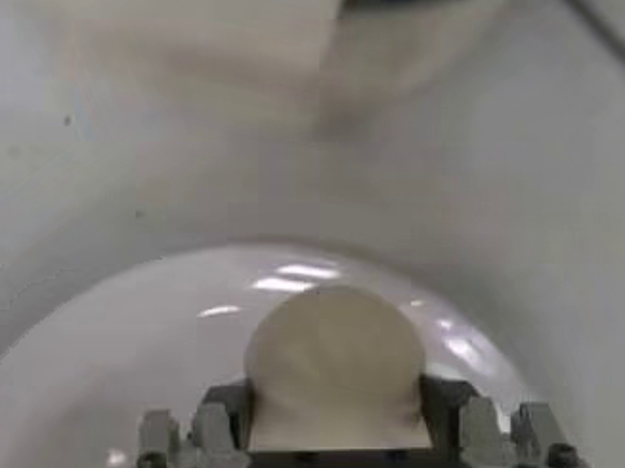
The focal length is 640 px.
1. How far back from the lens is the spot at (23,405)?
The depth is 0.334 m.
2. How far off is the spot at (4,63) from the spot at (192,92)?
0.109 m
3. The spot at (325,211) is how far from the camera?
Roughly 0.385 m.
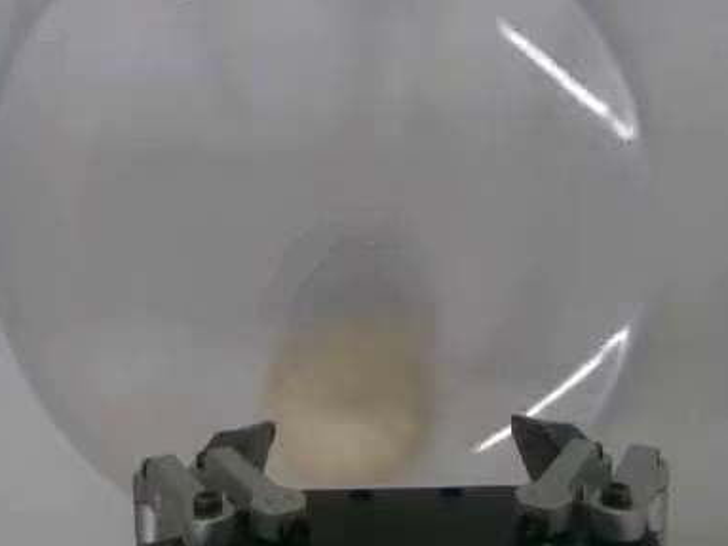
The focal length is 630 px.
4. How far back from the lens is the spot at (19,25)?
The depth is 0.293 m.
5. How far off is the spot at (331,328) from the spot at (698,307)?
0.188 m
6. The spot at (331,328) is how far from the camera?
Roughly 0.295 m.
